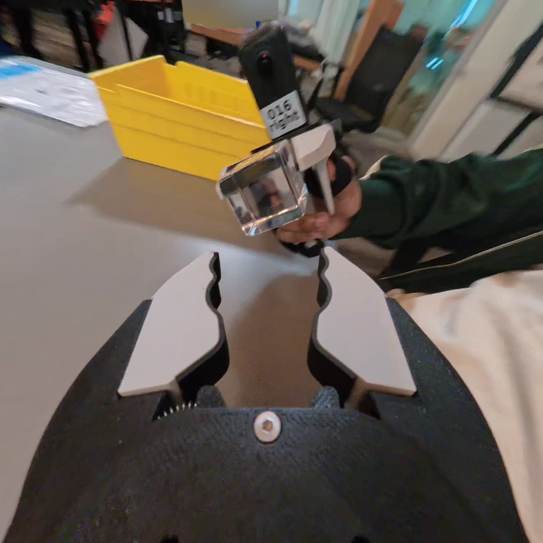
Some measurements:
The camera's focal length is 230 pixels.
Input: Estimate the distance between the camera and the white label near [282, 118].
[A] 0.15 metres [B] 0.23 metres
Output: B
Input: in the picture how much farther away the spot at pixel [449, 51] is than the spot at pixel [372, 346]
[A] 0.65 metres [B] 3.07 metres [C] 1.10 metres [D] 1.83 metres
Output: B
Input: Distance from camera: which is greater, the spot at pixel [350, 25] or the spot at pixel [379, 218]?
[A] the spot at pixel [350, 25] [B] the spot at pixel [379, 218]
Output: A
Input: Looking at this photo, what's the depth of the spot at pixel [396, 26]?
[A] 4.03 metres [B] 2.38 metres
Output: A
